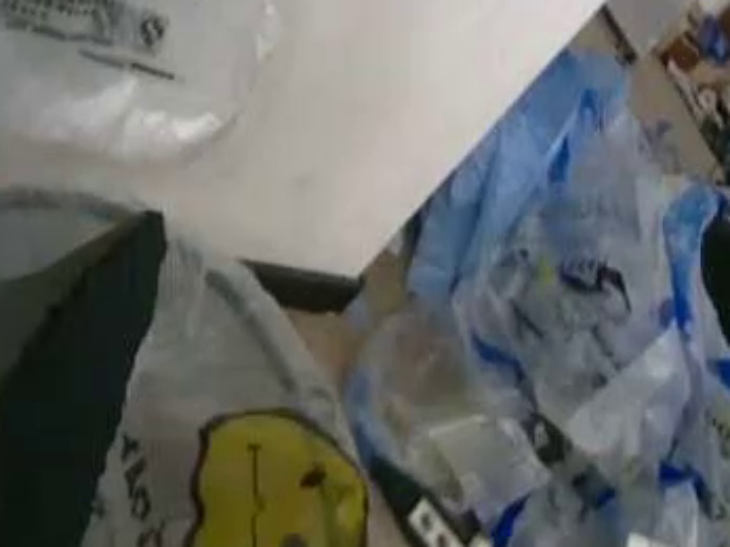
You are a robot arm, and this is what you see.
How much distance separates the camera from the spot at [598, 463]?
It's about 82.5 centimetres away.
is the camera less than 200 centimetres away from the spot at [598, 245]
Yes.
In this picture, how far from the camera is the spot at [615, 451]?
The camera is 82.7 centimetres from the spot at [615, 451].
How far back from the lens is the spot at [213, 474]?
37.1 centimetres from the camera.
